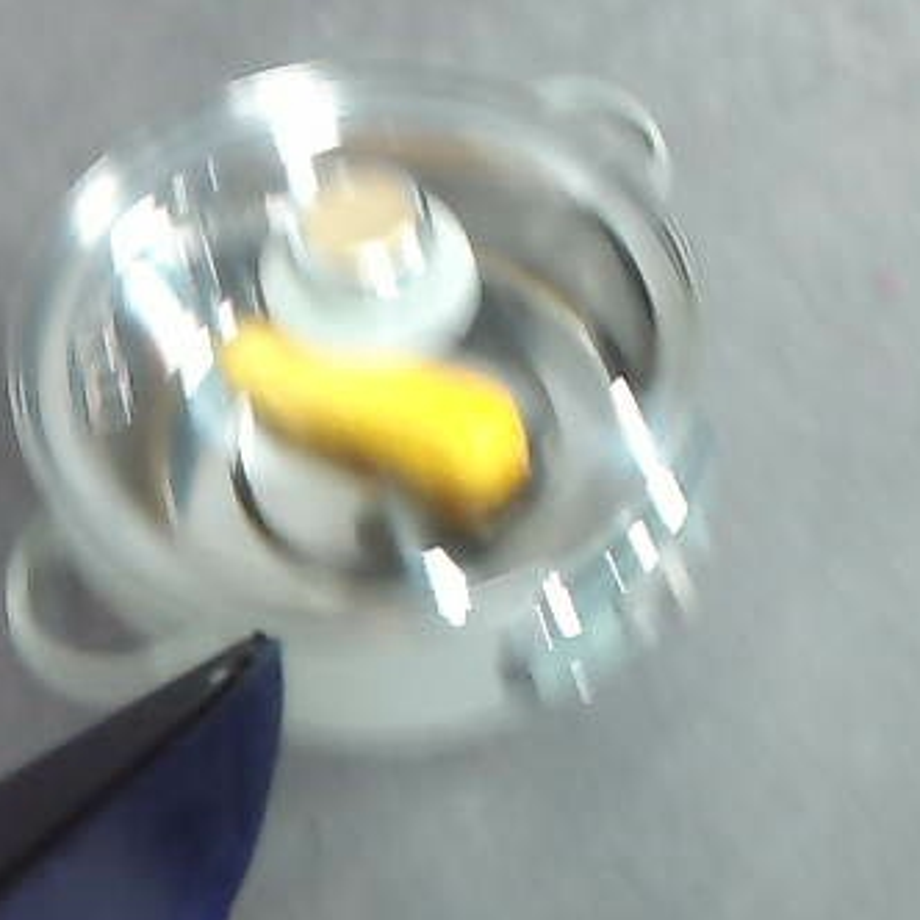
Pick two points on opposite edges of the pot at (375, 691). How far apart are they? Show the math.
Actual span ≈ 23.0 cm
Edges: (9, 404), (693, 412)
Span in the image = √((693 − 9)² + (412 − 404)²) = 684 px
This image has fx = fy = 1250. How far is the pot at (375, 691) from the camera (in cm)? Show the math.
Depth = focal length × actual span / span in the image = 1250 × 23.0 / 684 = 42.0 cm
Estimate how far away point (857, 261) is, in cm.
64.4
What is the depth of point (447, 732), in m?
0.513
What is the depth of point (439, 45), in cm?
70.1
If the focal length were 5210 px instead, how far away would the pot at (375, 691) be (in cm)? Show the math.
Depth = focal length × actual span / span in the image = 5210 × 23.0 / 684 = 175.2 cm
